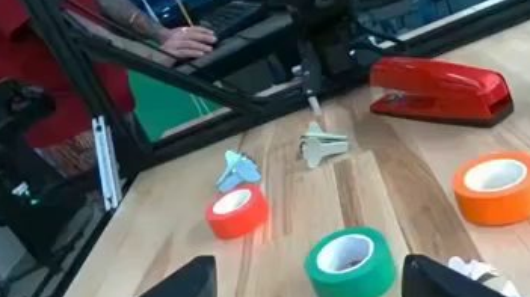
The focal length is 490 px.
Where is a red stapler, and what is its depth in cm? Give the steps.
Location: (444, 92)
Endpoints: (437, 120), (445, 62)
Apparent size = sqrt((445 - 437)^2 + (120 - 62)^2) = 59 px
Physical size: about 6.0 cm
Distance = focal length * physical size / apparent size = 490 * 6.0 / 59 = 49.8 cm
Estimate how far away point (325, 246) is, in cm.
37.0
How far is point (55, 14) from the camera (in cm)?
69.0
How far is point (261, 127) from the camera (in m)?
0.74
